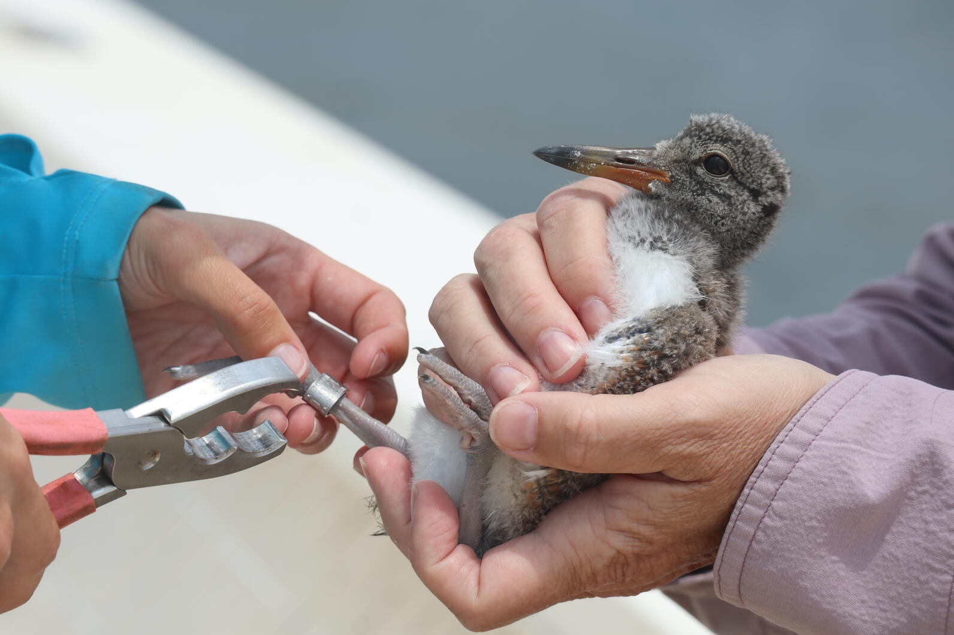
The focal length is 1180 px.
Prompt: What's the depth to the jacket cuff @ (776, 479)? Reply in plain English.
Response: It's about 47.2 cm away.

